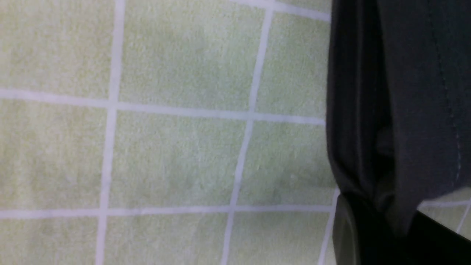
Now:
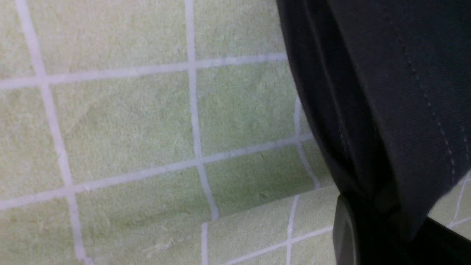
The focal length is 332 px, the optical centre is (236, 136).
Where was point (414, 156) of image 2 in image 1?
moved
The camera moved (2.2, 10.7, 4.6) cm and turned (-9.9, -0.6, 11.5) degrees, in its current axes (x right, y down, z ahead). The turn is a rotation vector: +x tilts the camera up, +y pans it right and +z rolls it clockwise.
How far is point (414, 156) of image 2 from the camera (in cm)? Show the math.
In image 1: it moved, so can't triangulate
Depth ≈ 10.1 cm
